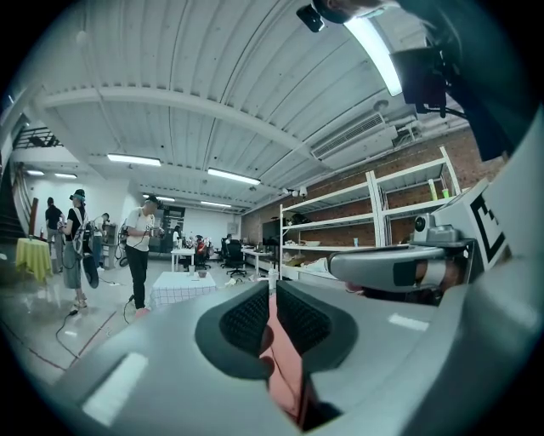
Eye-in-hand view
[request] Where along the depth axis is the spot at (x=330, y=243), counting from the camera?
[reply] Depth: 8.3 ft.
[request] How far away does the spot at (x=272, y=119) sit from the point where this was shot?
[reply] Roughly 5.6 ft from the viewpoint.
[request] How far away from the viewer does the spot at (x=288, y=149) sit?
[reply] The camera is 7.9 ft from the spot at (x=288, y=149).
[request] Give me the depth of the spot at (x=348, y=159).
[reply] Around 6.8 ft.
